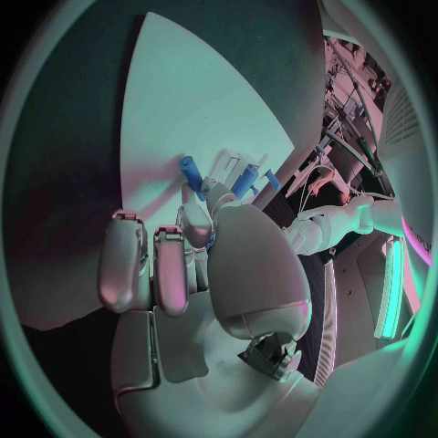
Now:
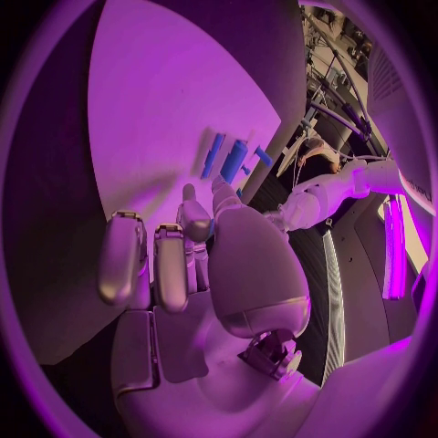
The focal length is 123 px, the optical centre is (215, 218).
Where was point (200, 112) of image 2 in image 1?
[218, 136]
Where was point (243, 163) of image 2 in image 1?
[252, 184]
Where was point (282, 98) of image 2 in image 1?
[297, 126]
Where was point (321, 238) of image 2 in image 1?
[323, 267]
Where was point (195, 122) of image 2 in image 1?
[213, 144]
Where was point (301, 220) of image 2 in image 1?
[302, 247]
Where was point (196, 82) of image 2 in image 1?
[218, 109]
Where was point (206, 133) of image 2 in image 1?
[221, 155]
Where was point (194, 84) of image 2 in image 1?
[216, 111]
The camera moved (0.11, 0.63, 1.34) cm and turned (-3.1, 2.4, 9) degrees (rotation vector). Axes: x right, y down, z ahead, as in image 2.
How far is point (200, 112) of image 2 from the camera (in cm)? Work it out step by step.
In image 1: (218, 136)
Lens distortion: too large to triangulate
Depth by eye ~ 10.0 cm
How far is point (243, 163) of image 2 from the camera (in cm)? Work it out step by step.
In image 1: (252, 184)
Lens distortion: too large to triangulate
Depth by eye ~ 24.8 cm
